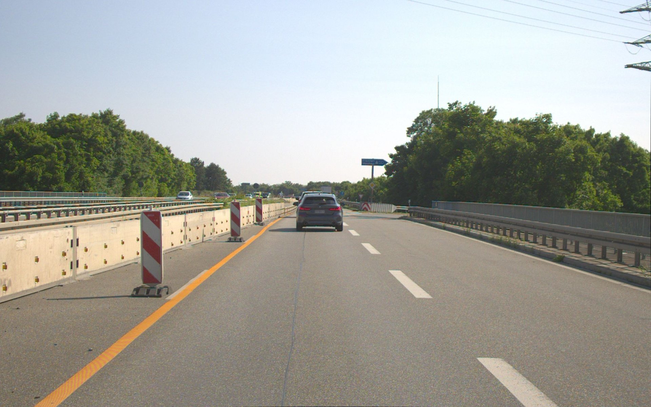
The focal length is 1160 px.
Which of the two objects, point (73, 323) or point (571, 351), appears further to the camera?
point (73, 323)

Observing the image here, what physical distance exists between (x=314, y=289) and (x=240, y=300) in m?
2.17

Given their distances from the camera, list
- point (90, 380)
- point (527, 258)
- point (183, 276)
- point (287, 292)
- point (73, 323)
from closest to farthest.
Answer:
point (90, 380) < point (73, 323) < point (287, 292) < point (183, 276) < point (527, 258)

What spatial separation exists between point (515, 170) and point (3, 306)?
50.1m

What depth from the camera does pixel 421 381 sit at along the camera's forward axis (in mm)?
9355

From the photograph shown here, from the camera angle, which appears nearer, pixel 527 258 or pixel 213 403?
pixel 213 403

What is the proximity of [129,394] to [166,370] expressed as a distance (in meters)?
1.25

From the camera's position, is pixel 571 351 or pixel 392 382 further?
pixel 571 351

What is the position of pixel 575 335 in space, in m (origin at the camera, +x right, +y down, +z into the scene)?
(2.73, 1.47, 12.57)

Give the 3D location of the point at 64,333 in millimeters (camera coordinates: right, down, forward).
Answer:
(-2674, 1378, 11994)

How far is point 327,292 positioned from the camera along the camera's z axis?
57.1 ft

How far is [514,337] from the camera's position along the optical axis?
12359mm

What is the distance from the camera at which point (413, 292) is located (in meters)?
17.7

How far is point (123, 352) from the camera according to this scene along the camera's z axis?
10.7 meters

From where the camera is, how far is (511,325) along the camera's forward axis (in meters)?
13.5

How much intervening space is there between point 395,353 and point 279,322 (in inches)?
98.9

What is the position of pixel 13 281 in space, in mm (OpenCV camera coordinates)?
(-4002, 1054, 14985)

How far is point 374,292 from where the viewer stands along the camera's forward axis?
17616 mm

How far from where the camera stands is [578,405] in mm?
8380

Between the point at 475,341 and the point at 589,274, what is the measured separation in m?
11.0

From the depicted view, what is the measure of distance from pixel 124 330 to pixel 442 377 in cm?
409

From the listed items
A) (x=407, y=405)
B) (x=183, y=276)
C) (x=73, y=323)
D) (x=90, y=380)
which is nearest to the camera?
(x=407, y=405)

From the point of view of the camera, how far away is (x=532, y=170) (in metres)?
62.3
